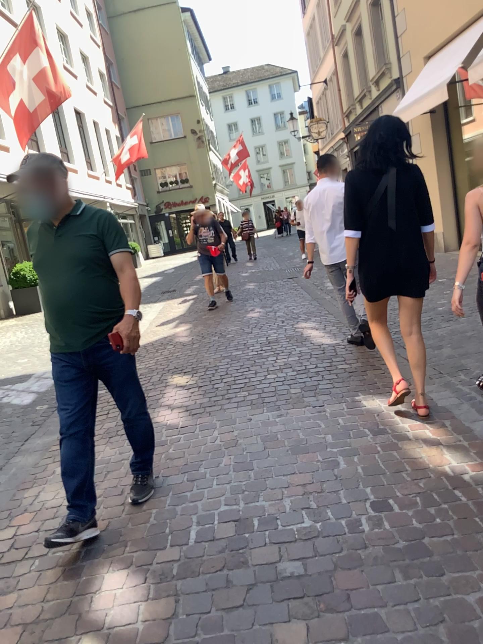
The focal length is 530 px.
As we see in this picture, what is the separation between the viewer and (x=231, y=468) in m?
2.84

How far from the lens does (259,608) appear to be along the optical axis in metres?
1.78

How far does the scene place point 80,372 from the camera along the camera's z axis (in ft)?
8.05

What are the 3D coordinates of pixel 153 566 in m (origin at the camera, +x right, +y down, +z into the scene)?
(-0.35, 0.97, 2.11)

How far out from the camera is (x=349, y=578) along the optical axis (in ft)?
6.11

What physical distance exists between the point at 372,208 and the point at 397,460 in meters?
1.35

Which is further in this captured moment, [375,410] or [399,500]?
[375,410]

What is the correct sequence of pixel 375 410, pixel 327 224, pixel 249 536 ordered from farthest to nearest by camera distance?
pixel 327 224, pixel 375 410, pixel 249 536

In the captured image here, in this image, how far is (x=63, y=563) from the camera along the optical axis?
7.36 ft

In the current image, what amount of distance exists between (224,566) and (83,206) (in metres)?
1.73

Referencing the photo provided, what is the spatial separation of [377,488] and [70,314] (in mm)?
1585

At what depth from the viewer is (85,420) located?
2457mm

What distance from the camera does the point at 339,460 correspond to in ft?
9.00

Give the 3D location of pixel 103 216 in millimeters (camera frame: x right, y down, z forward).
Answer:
(-635, -473, 2434)

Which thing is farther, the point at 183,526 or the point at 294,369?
the point at 294,369

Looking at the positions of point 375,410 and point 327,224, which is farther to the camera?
point 327,224

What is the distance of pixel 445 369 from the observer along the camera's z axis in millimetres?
3885

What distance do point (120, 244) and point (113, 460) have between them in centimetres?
132

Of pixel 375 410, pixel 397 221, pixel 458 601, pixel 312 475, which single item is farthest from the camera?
pixel 375 410

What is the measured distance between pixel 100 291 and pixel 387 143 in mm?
1731

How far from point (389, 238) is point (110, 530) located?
2075 millimetres

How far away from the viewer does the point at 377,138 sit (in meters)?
2.92

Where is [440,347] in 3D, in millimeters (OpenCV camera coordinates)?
(1627, 222, 4391)
